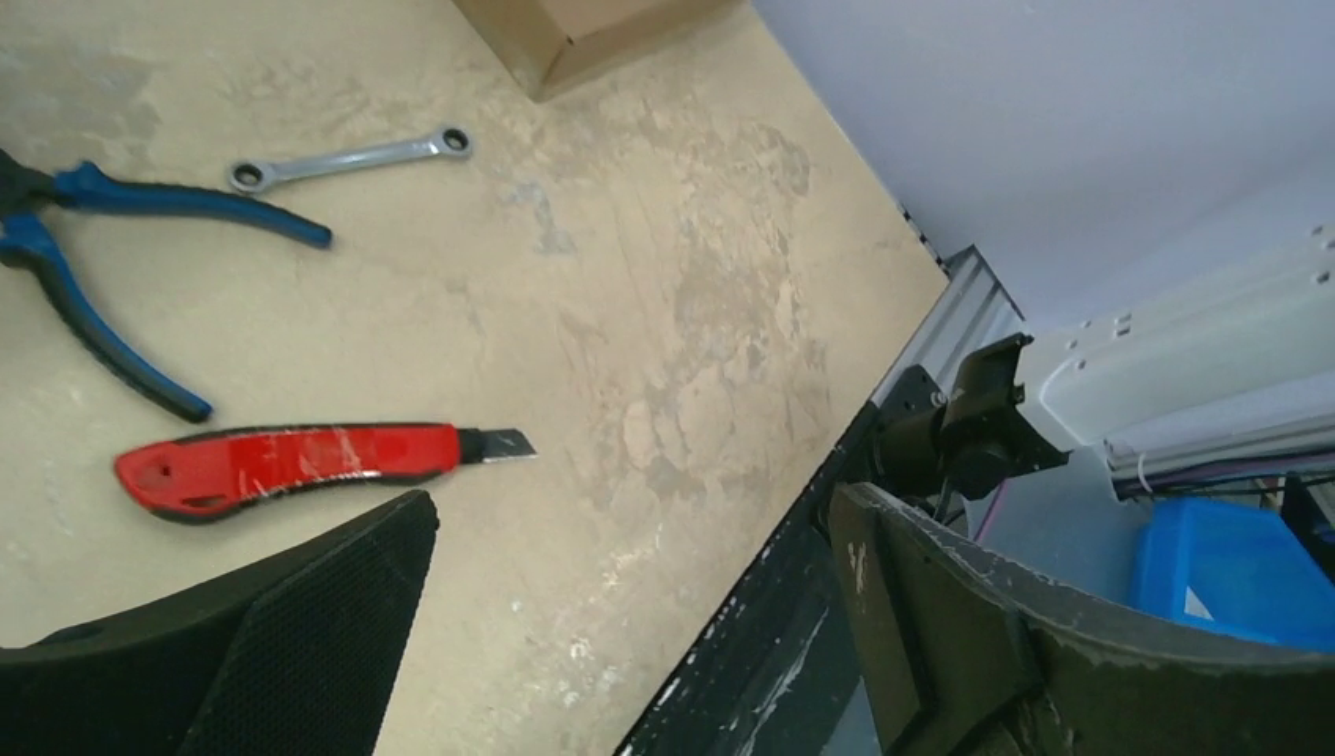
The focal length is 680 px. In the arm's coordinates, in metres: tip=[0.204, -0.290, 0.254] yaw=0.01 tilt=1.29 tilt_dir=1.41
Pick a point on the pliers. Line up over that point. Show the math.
Pliers: at (81, 189)
Where the gripper would land: (416, 591)
Gap right in the picture ≈ -0.173 m
Gap up in the picture ≈ 0.160 m
Picture right, in the arm's axes = (cos(yaw), sin(yaw)) = (cos(0.01), sin(0.01)) = (1.000, 0.010)
Picture up, in the arm's axes = (-sin(yaw), cos(yaw)) = (-0.010, 1.000)
Move = gap right × picture right + gap up × picture up = -0.173 × (1.000, 0.010) + 0.160 × (-0.010, 1.000) = (-0.175, 0.158) m
New position = tip + move = (0.204, -0.290) + (-0.175, 0.158) = (0.029, -0.132) m
Distance to move = √((-0.175)² + 0.158²) = 0.236 m
Lined up before the move (within 0.02 m)? 0.236 ≥ 0.02, so no
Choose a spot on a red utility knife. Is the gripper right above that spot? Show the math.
Red utility knife: at (197, 476)
Where the gripper would land: (416, 591)
Gap right in the picture ≈ -0.102 m
Gap up in the picture ≈ 0.039 m
Picture right, in the arm's axes = (cos(yaw), sin(yaw)) = (cos(0.01), sin(0.01)) = (1.000, 0.010)
Picture up, in the arm's axes = (-sin(yaw), cos(yaw)) = (-0.010, 1.000)
Move = gap right × picture right + gap up × picture up = -0.102 × (1.000, 0.010) + 0.039 × (-0.010, 1.000) = (-0.102, 0.038) m
New position = tip + move = (0.204, -0.290) + (-0.102, 0.038) = (0.102, -0.252) m
Distance to move = √((-0.102)² + 0.038²) = 0.109 m
Lined up (within 0.02 m)? 0.109 ≥ 0.02, so no
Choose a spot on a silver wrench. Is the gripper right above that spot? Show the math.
Silver wrench: at (252, 177)
Where the gripper would land: (416, 591)
Gap right in the picture ≈ -0.117 m
Gap up in the picture ≈ 0.204 m
Picture right, in the arm's axes = (cos(yaw), sin(yaw)) = (cos(0.01), sin(0.01)) = (1.000, 0.010)
Picture up, in the arm's axes = (-sin(yaw), cos(yaw)) = (-0.010, 1.000)
Move = gap right × picture right + gap up × picture up = -0.117 × (1.000, 0.010) + 0.204 × (-0.010, 1.000) = (-0.119, 0.203) m
New position = tip + move = (0.204, -0.290) + (-0.119, 0.203) = (0.085, -0.087) m
Distance to move = √((-0.119)² + 0.203²) = 0.235 m
Lined up (within 0.02 m)? 0.235 ≥ 0.02, so no
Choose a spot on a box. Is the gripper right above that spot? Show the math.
Box: at (558, 40)
Where the gripper would land: (416, 591)
Gap right in the picture ≈ 0.022 m
Gap up in the picture ≈ 0.328 m
Picture right, in the arm's axes = (cos(yaw), sin(yaw)) = (cos(0.01), sin(0.01)) = (1.000, 0.010)
Picture up, in the arm's axes = (-sin(yaw), cos(yaw)) = (-0.010, 1.000)
Move = gap right × picture right + gap up × picture up = 0.022 × (1.000, 0.010) + 0.328 × (-0.010, 1.000) = (0.019, 0.328) m
New position = tip + move = (0.204, -0.290) + (0.019, 0.328) = (0.223, 0.038) m
Distance to move = √(0.019² + 0.328²) = 0.329 m
Lined up (within 0.02 m)? 0.329 ≥ 0.02, so no
